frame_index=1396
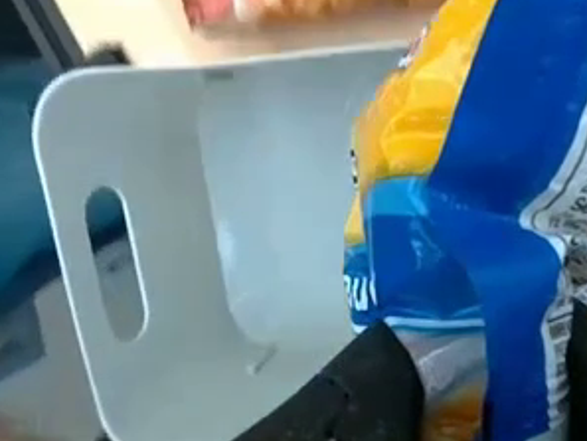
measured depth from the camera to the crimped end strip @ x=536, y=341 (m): 0.072
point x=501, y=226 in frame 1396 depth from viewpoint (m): 0.078
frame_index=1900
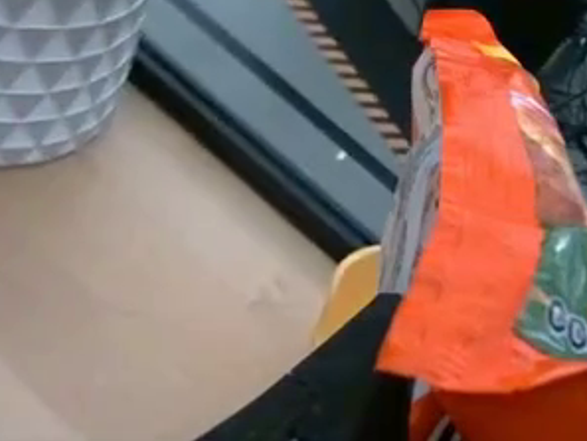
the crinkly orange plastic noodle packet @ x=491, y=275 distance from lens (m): 0.070
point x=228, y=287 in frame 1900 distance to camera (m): 0.333
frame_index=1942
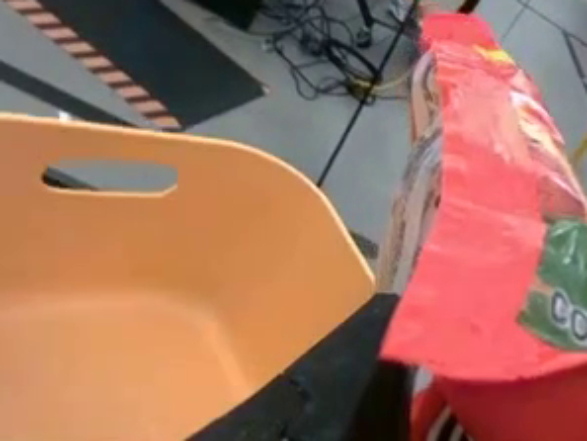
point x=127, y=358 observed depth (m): 0.254
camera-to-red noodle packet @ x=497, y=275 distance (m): 0.069
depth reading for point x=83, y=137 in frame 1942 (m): 0.218
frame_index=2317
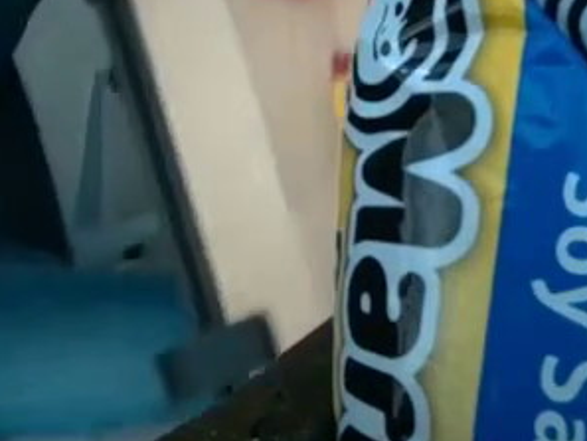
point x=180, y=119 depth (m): 0.308
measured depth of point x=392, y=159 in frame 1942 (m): 2.140
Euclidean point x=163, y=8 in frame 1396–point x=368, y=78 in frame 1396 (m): 0.094
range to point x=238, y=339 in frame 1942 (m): 0.261
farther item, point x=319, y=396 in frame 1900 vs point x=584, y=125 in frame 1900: point x=584, y=125 in frame 1900
